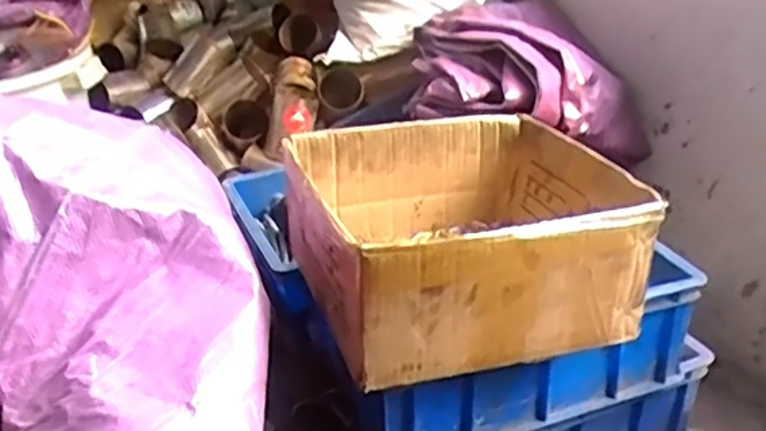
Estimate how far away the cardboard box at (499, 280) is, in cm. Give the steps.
Edge pixels: (286, 204), (668, 204)
True size ≈ 39.5 cm
Size in the image = 668 − 286 = 382 px
Focal length ≈ 750 px
Depth = focal length × true size / size in the image = 750 × 39.5 / 382 = 77.6 cm
